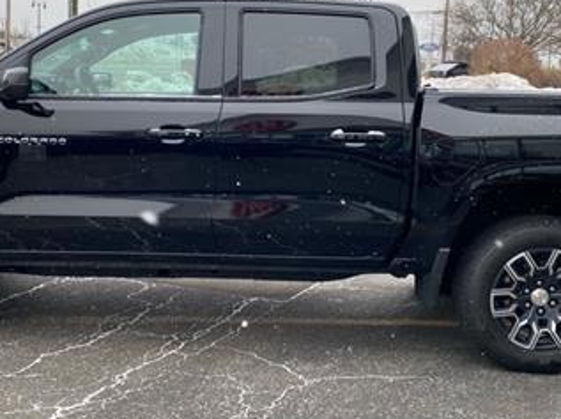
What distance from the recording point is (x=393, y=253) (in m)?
4.34

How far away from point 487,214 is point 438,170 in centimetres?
42

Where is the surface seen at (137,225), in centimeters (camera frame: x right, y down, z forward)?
(-73, 8, 424)

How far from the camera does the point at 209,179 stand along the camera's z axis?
420cm

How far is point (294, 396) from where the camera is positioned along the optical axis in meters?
3.98

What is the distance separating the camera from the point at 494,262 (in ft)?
13.9

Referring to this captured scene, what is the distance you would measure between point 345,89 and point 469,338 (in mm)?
1496

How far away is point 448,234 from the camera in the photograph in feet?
14.0

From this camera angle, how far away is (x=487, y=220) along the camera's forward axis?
4411mm

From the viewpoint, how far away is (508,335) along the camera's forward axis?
428cm

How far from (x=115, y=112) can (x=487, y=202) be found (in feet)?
6.35

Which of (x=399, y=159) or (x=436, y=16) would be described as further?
(x=436, y=16)

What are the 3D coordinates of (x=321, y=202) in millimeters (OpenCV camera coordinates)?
(202, -37, 4222)

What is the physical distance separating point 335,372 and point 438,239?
85 centimetres

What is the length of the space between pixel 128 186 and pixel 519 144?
1938mm

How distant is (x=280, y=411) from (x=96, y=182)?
4.77ft

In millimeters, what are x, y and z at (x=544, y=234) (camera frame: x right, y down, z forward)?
(1298, 120, 4216)

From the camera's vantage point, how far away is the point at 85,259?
4324mm

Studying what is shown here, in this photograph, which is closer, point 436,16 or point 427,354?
point 427,354

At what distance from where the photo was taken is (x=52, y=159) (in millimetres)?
4187

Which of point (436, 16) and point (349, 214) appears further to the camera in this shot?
point (436, 16)
